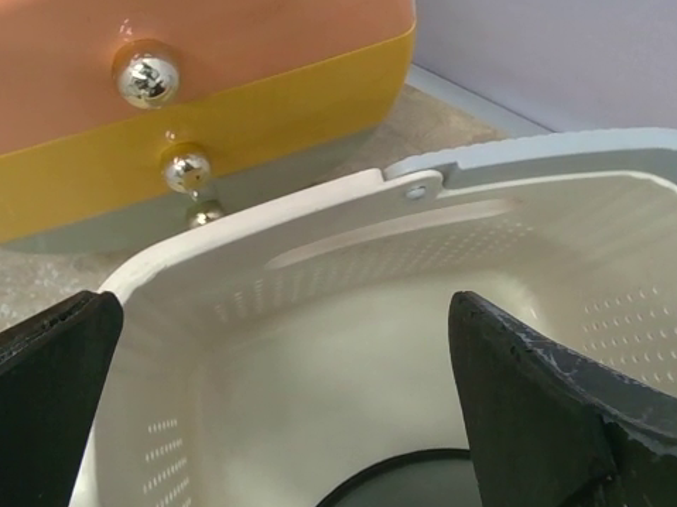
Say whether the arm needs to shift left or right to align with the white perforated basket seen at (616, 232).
right
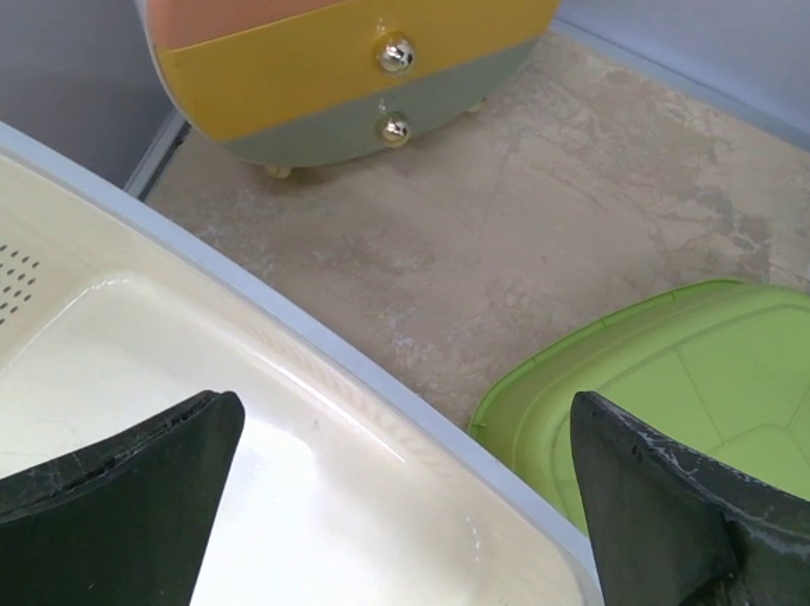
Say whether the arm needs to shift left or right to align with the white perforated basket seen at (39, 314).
left
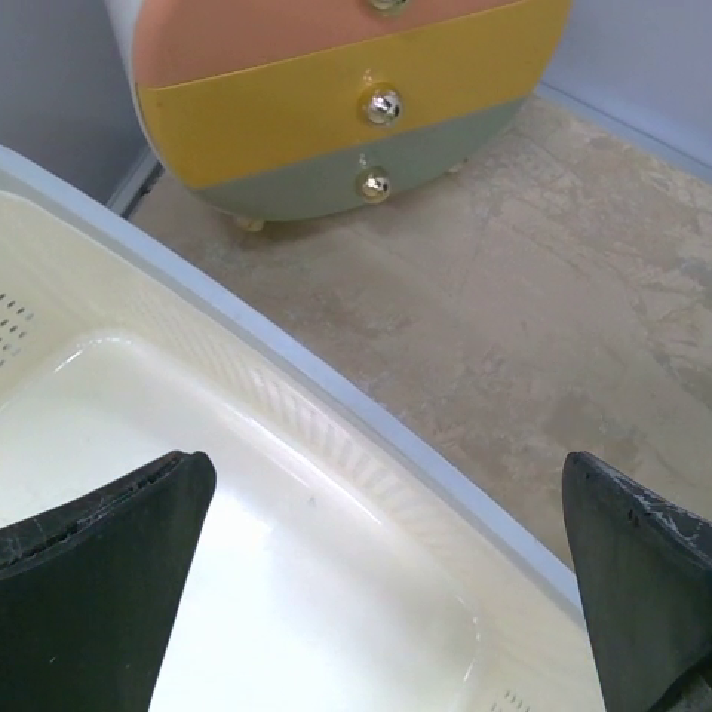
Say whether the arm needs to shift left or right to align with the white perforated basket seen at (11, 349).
left
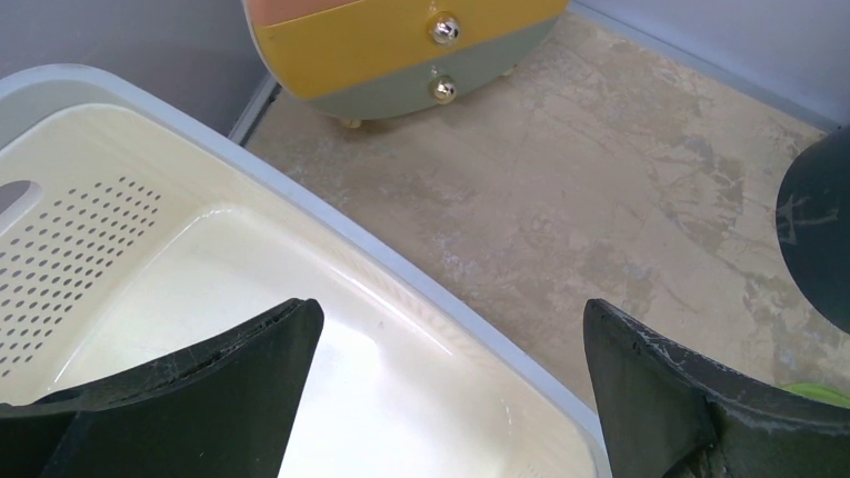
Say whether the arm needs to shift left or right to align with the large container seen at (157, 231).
left
